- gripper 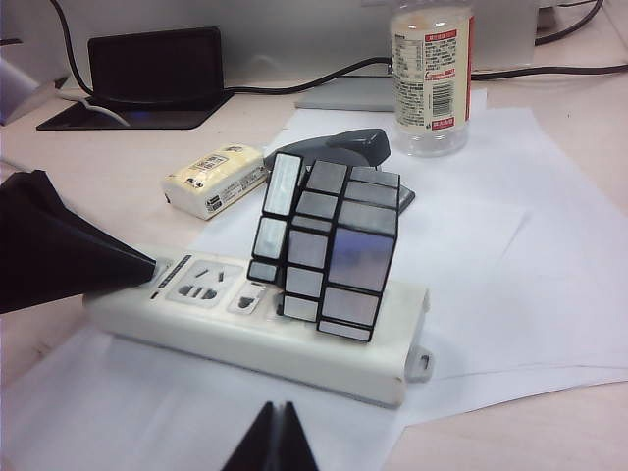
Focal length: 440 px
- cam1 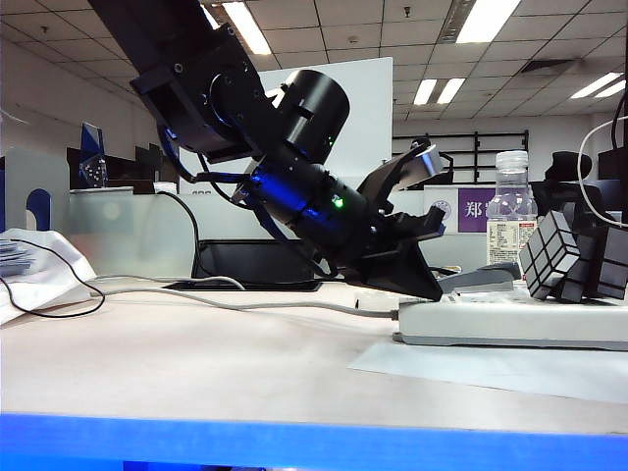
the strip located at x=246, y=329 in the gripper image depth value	22.4 cm
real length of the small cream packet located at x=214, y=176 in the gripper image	8.9 cm
